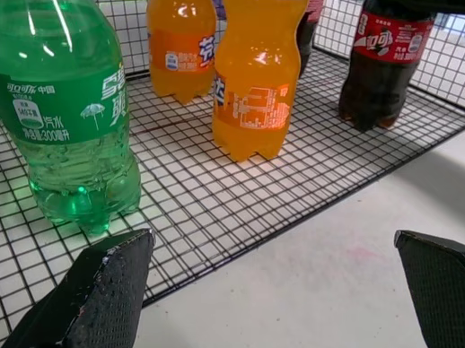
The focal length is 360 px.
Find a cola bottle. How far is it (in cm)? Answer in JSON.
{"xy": [392, 32], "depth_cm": 27.8}
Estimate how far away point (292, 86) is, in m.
0.248
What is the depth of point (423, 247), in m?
0.088
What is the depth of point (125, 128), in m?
0.192
